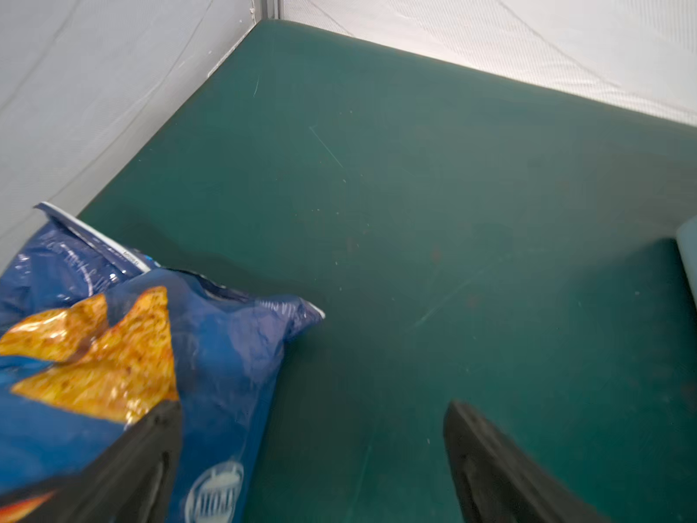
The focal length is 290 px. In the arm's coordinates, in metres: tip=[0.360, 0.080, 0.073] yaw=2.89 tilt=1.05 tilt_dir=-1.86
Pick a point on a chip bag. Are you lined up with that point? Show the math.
Chip bag: at (103, 362)
Going straight down, the gripper lands at: (305, 433)
Error right in the image: about -0.076 m
Error up in the image: about 0.018 m
Image right, in the arm's axes = (cos(yaw), sin(yaw)) = (cos(2.89), sin(2.89)) = (-0.969, 0.249)
Image up, in the arm's axes = (-sin(yaw), cos(yaw)) = (-0.249, -0.969)
Move = error right * image right + error up * image up = -0.076 * (-0.969, 0.249) + 0.018 * (-0.249, -0.969) = (0.069, -0.036) m
New position = tip + move = (0.360, 0.080) + (0.069, -0.036) = (0.429, 0.044) m
Distance to move = sqrt(0.069^2 + (-0.036)^2) = 0.078 m
Lined up (within 0.02 m)? 0.078 >= 0.02, so no
